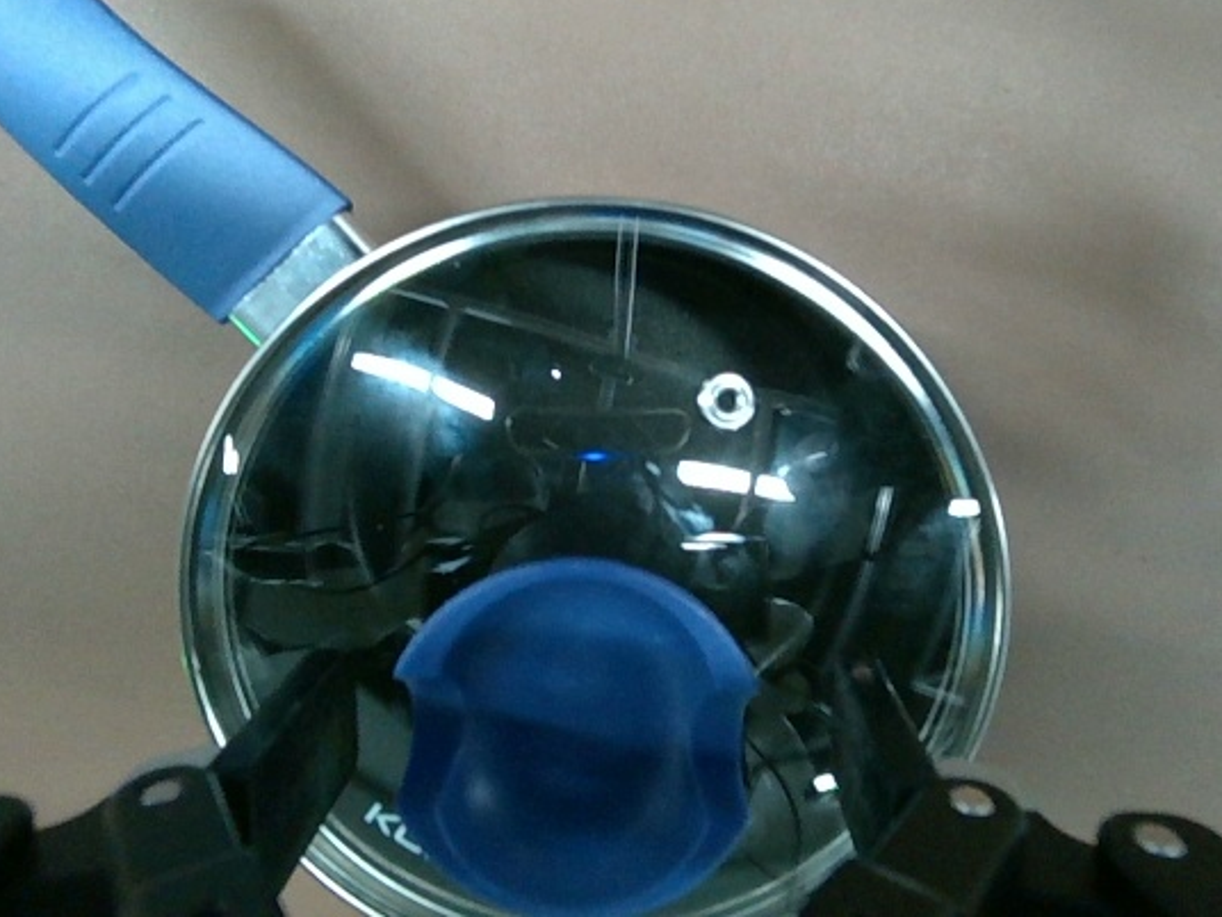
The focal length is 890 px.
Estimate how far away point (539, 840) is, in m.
0.135
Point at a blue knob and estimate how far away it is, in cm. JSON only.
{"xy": [575, 749], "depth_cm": 13.5}
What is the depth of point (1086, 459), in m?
0.266
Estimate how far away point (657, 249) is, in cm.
16.9
